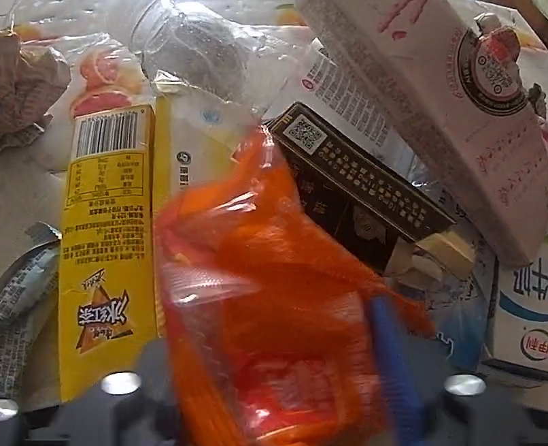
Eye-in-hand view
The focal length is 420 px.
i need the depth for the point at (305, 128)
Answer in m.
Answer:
0.134 meters
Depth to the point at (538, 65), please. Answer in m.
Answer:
0.323 meters
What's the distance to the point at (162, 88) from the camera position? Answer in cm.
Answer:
17.9 centimeters
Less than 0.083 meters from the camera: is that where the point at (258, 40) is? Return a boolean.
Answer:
False
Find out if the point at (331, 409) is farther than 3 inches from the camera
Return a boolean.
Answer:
True
